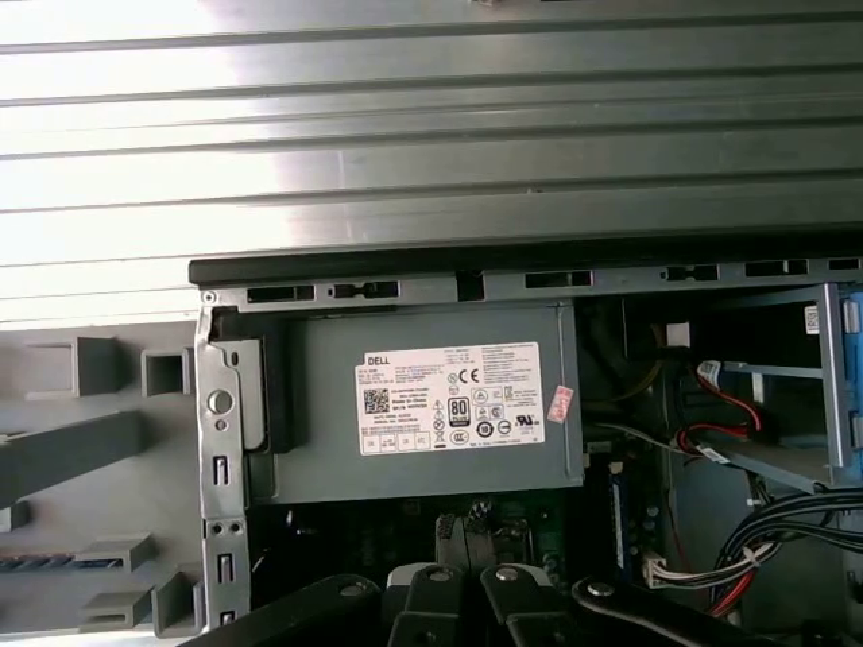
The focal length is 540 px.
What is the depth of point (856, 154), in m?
0.388
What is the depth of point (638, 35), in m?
0.389
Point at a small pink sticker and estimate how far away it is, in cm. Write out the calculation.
Pixel: (560, 398)
Edge pixels: (555, 420), (566, 387)
Size in the image = √((566 - 555)² + (420 - 387)²) = 35 px
Physical size ≈ 1.5 cm
Distance = focal length · physical size / size in the image = 540 · 1.5 / 35 = 23.1 cm
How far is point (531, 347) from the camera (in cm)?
22.4
